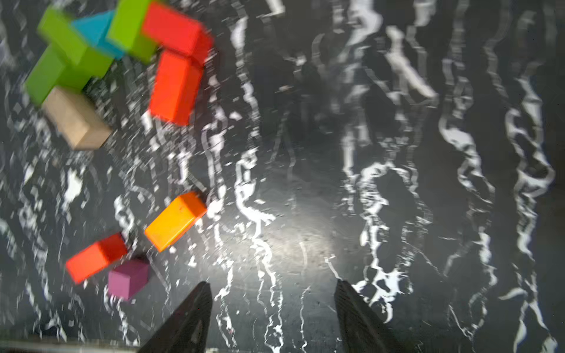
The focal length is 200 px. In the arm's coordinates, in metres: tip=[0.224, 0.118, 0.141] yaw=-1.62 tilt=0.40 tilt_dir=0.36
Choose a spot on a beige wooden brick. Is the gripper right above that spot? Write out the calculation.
Beige wooden brick: pixel (69, 109)
Going straight down, the gripper lands at: (295, 214)
Error right in the picture: about -0.251 m
Error up in the picture: about 0.108 m
Picture right, in the arm's axes = (cos(yaw), sin(yaw)) = (cos(-1.62), sin(-1.62)) = (-0.049, -0.999)
Picture up, in the arm's axes = (-sin(yaw), cos(yaw)) = (0.999, -0.049)
Move = error right * picture right + error up * picture up = -0.251 * (-0.049, -0.999) + 0.108 * (0.999, -0.049) = (0.120, 0.245) m
Goal = tip + move = (0.224, 0.118) + (0.120, 0.245) = (0.344, 0.363) m
Length of the move = sqrt(0.120^2 + 0.245^2) = 0.273 m
Lined up (within 0.02 m)? 0.273 >= 0.02, so no
